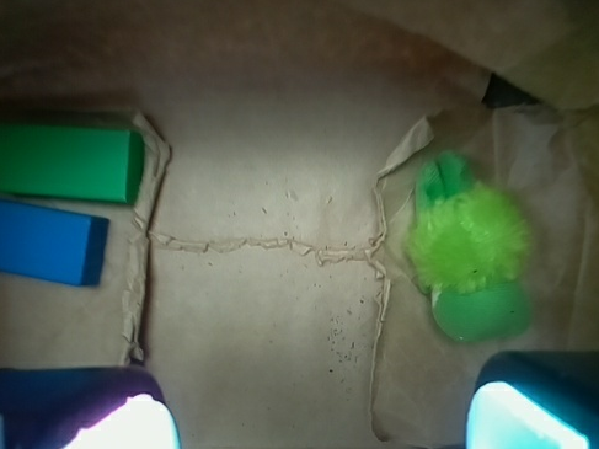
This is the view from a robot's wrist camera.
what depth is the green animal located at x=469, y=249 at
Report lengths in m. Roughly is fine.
0.15 m

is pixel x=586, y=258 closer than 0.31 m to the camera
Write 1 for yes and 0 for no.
1

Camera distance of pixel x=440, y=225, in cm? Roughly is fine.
15 cm

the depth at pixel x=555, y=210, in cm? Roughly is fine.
16 cm

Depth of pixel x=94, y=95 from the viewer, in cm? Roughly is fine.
19 cm

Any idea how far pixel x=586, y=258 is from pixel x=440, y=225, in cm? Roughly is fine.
6 cm

